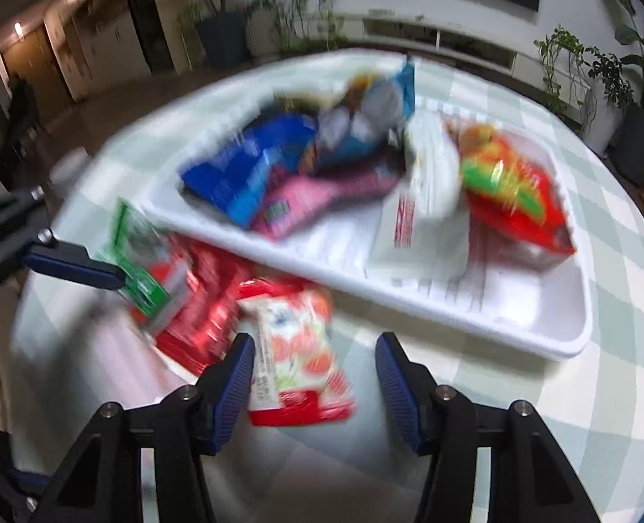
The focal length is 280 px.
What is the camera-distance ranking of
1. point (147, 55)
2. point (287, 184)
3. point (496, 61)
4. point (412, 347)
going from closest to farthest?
point (412, 347) < point (287, 184) < point (496, 61) < point (147, 55)

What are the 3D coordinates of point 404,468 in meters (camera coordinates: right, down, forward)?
(0.037, 0.089, 0.093)

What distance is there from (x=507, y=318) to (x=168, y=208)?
20.5 cm

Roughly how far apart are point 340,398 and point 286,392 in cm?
2.3

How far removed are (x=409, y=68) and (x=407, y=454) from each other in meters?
0.217

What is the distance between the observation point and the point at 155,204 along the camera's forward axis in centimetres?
14.6

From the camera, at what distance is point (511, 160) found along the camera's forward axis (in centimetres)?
10.1

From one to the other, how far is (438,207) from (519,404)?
9.3cm

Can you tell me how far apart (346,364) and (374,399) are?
0.021 metres

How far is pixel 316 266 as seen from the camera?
4.61 inches

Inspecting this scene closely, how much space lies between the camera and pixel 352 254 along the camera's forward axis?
0.153 m

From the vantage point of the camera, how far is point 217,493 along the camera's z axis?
0.088m

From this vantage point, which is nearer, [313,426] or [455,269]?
[313,426]

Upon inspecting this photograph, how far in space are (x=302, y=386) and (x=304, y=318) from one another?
30 mm

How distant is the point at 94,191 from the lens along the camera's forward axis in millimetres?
218

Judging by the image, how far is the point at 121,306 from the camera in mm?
145

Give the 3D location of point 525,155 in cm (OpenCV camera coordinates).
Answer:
(18.1, -9.5, 18.8)

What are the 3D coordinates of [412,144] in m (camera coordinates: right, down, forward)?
(0.050, -0.065, 0.140)

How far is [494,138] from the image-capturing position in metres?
0.109

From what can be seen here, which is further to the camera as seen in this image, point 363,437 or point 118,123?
point 118,123

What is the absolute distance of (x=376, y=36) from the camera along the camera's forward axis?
1433mm

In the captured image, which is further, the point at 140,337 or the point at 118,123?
the point at 118,123

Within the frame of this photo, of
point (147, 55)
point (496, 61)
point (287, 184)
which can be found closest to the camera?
point (287, 184)
